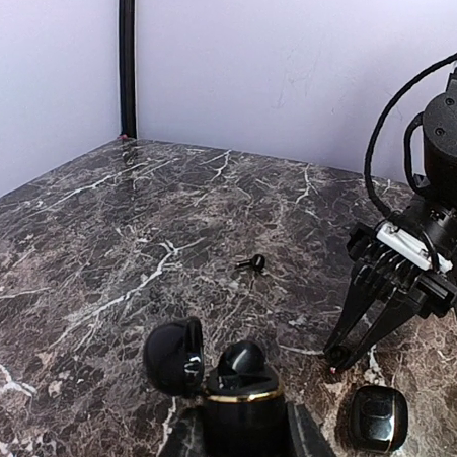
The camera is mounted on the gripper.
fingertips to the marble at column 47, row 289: 314 millimeters.
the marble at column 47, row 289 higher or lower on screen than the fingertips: Higher.
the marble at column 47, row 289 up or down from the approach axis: Down.
